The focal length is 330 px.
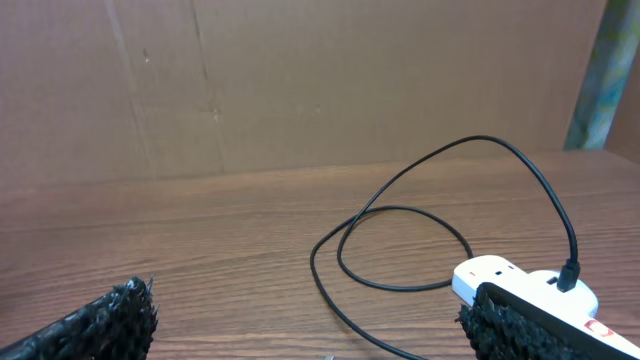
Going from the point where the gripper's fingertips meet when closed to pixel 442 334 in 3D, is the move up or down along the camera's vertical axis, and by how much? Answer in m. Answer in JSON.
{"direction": "down", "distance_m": 0.107}

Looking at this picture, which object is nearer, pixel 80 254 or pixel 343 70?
pixel 80 254

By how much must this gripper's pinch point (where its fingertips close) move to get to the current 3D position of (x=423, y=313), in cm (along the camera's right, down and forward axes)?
(10.5, 9.7, 22.2)

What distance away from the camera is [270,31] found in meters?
0.552

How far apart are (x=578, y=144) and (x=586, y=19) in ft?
0.784

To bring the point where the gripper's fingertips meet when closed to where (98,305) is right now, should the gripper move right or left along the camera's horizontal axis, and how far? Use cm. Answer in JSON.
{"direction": "left", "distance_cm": 4.9}

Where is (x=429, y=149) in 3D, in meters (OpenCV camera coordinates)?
(0.225, -0.058, 0.649)

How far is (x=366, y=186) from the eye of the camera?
22.25 inches

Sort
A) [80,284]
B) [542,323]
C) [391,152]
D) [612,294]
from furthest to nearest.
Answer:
[391,152], [80,284], [612,294], [542,323]

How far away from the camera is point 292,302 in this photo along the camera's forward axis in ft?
1.118

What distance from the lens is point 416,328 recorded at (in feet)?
0.991

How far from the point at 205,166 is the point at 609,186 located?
27.82 inches

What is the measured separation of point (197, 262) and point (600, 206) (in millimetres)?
567

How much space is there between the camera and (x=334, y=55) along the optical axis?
1.873ft

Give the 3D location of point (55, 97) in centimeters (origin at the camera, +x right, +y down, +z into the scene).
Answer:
(-47.7, -14.8, 58.5)

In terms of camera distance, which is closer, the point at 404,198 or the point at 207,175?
the point at 404,198

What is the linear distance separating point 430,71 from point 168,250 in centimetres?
52.2

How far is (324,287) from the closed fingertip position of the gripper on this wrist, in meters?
0.277

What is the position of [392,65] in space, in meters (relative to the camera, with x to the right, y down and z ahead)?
(0.135, -0.203, 0.581)

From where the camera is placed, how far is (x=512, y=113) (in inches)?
24.56

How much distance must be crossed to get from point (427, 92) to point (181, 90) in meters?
0.452

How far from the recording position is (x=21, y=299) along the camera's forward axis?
14.49 inches

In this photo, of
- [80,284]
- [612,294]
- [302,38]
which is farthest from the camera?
[302,38]

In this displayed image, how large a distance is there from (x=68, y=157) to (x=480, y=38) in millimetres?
805

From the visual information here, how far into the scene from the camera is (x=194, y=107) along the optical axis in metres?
0.602

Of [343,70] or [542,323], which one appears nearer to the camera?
[542,323]

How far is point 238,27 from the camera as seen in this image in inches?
21.60
